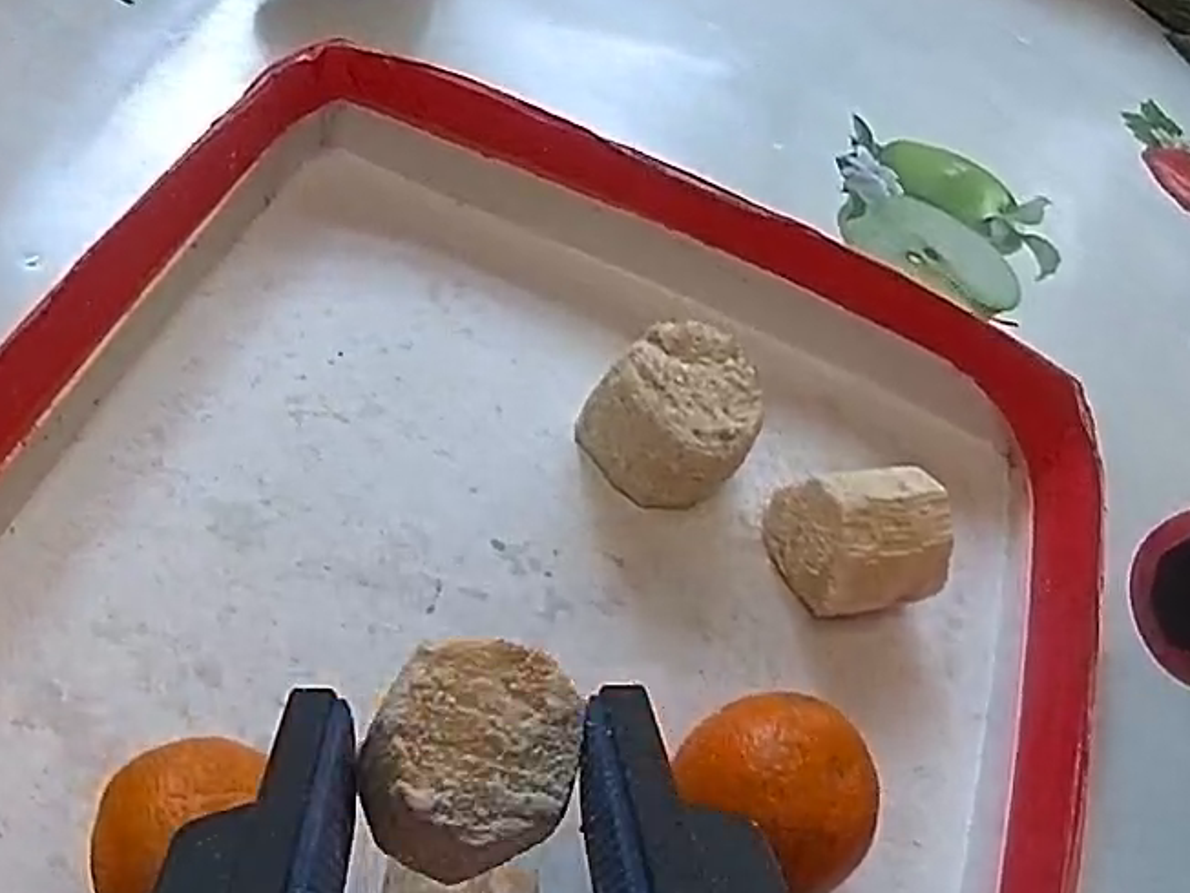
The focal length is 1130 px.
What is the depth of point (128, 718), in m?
0.18
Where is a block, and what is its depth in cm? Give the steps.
Pixel: (858, 539)
Endpoints: (848, 471), (871, 610)
Span in pixels = √((871 - 848)² + (610 - 471)²) = 141 px
Physical span ≈ 2.7 cm
Depth = focal length · physical span / span in pixels = 1130 · 2.7 / 141 = 21.6 cm
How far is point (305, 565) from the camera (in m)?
0.20
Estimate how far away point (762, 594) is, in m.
0.22
